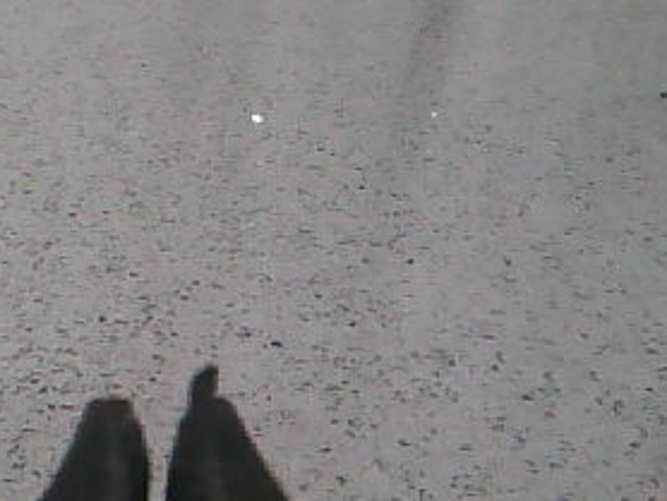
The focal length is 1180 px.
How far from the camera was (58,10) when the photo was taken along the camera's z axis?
54.1 cm

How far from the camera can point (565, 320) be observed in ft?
1.108

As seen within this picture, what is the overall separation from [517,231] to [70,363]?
0.159m

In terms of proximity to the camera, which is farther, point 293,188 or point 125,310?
point 293,188

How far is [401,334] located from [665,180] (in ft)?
0.517

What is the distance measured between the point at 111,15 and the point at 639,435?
1.112ft

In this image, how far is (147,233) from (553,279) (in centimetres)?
11.9

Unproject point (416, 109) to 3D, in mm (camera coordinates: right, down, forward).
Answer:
(33, -56, 475)

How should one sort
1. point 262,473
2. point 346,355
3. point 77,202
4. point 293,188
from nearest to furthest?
point 262,473
point 346,355
point 77,202
point 293,188

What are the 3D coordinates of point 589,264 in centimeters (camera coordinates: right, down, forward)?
(7.5, 0.4, 36.9)

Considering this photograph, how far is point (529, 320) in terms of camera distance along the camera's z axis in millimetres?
335

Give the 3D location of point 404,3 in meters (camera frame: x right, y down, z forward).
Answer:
(0.036, -0.126, 0.608)

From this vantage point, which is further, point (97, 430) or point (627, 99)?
point (627, 99)

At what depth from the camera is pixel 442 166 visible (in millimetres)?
425

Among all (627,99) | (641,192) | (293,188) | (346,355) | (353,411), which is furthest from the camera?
(627,99)

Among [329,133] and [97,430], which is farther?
[329,133]

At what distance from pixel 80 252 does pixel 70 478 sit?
0.814ft

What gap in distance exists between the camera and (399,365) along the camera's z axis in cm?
30.6

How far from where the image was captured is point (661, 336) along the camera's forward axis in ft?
1.102

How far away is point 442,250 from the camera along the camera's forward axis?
1.201 ft

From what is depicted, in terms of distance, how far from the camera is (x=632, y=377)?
0.315 metres

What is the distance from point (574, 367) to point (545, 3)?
14.10 inches

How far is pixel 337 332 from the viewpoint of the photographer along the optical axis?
316 mm
